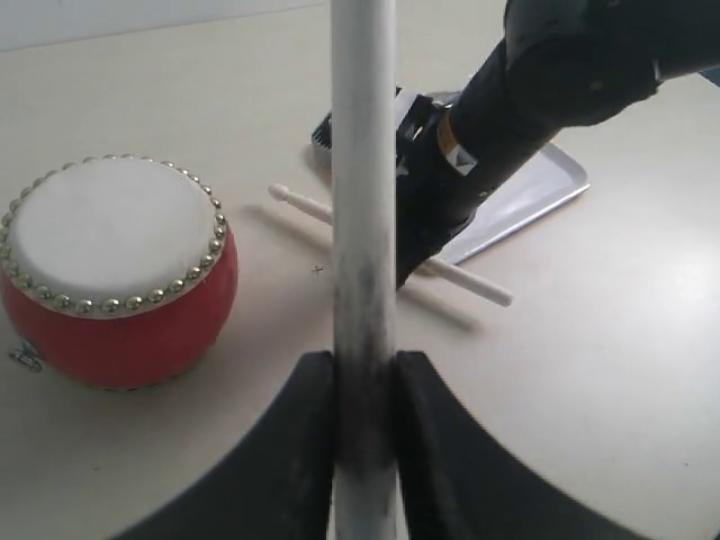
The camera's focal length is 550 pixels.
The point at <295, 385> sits 3.9in from the camera.
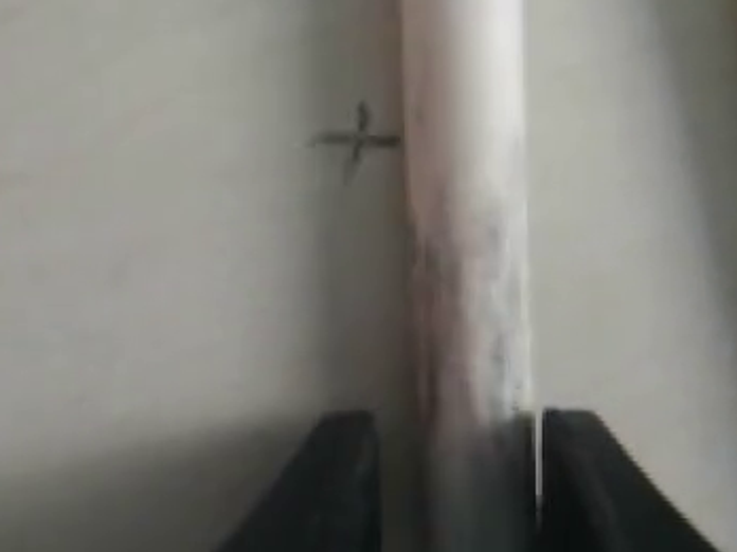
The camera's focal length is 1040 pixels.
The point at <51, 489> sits 4.8in from the camera.
